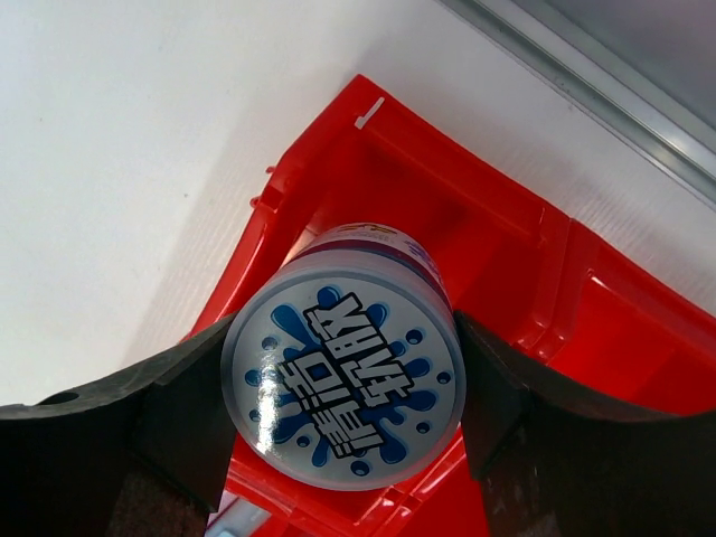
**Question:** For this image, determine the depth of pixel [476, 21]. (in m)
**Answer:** 0.212

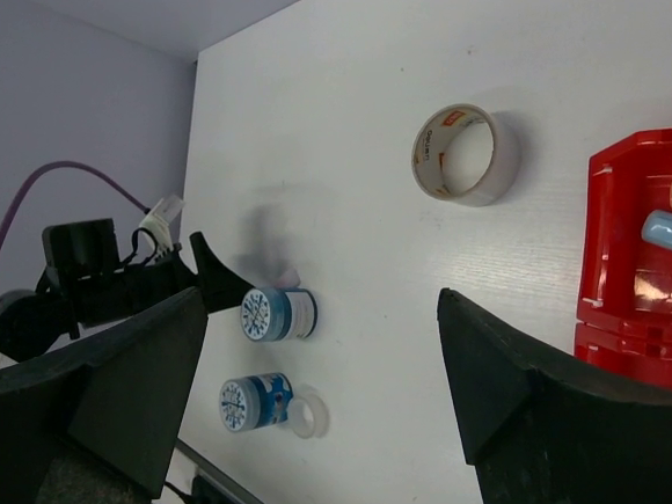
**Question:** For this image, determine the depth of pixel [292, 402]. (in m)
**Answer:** 0.559

